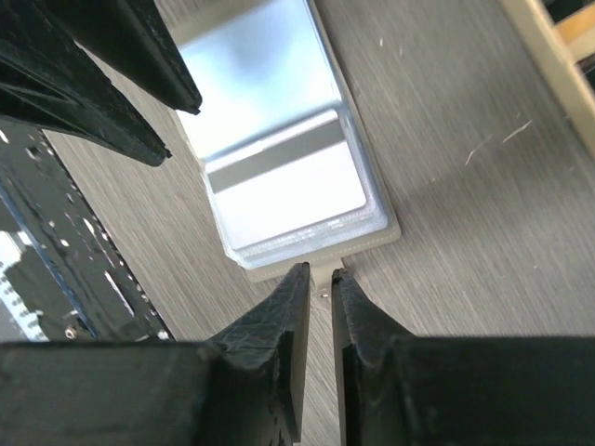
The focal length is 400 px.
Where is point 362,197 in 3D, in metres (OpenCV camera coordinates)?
(0.035, -0.014, 0.212)

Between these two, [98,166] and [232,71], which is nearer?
[232,71]

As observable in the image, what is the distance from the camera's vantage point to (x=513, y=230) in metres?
0.212

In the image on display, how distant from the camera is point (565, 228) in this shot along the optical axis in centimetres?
20.4

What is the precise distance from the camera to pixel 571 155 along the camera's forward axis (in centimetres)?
19.5

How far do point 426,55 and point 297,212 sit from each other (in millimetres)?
108

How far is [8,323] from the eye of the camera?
348 millimetres

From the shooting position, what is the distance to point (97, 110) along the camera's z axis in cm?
13.1

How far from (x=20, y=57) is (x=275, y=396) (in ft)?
0.340

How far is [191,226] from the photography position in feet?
0.904

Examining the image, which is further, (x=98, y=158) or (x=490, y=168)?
(x=98, y=158)

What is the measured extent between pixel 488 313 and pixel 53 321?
0.323 meters

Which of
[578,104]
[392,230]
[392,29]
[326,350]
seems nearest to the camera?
[578,104]

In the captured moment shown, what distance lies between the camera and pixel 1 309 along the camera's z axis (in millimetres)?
346

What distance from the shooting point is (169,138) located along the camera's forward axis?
10.39 inches

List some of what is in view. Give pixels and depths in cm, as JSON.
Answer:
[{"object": "wooden tray", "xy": [580, 122], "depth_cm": 17.6}]

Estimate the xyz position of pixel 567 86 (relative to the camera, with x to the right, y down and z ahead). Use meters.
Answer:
(0.117, -0.059, 0.165)

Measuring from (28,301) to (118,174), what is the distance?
5.61 inches
